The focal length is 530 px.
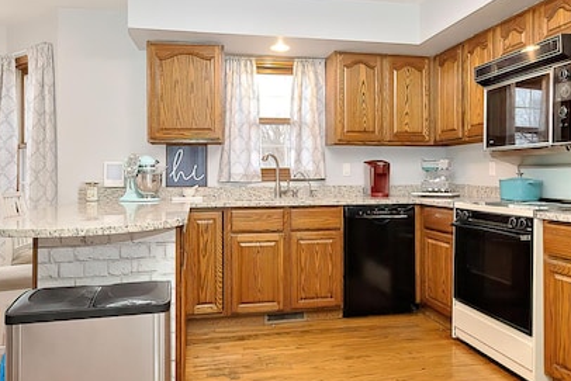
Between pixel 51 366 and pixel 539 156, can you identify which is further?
pixel 539 156

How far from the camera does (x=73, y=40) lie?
423 cm

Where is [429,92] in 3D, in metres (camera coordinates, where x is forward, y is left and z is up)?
(4.27, -1.20, 0.82)

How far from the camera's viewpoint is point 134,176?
133 inches

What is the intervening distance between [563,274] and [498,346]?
678 mm

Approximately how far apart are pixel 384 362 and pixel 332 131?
196 centimetres

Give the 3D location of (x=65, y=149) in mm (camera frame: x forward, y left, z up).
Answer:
(4254, 1674, 316)

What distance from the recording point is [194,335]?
3.73 m

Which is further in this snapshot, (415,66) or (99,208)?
(415,66)

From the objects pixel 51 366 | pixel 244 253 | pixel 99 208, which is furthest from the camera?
pixel 244 253

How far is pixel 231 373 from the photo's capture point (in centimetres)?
293

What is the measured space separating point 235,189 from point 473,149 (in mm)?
1975

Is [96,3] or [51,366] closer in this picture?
[51,366]

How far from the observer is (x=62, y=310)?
1.77m

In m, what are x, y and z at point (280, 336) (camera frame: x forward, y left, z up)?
(3.58, 0.02, -0.98)

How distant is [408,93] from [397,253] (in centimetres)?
133

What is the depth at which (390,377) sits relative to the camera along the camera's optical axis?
9.04 ft

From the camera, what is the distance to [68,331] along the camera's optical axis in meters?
1.77

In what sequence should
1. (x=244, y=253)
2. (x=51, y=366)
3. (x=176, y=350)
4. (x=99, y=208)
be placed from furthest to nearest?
(x=244, y=253), (x=99, y=208), (x=176, y=350), (x=51, y=366)

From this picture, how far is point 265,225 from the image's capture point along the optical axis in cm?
381

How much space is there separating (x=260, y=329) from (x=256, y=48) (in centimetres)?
213

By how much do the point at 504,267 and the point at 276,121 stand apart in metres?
2.34

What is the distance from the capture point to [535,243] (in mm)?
2496
